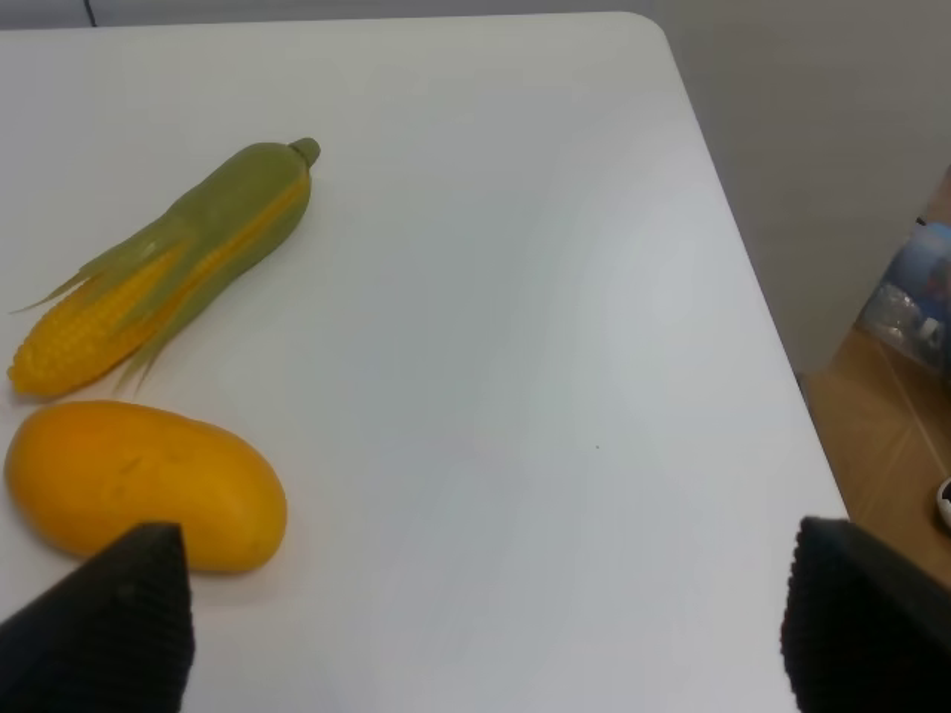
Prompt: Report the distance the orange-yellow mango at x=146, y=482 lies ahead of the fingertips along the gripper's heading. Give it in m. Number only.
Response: 0.212

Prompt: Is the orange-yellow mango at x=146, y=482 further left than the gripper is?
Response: yep

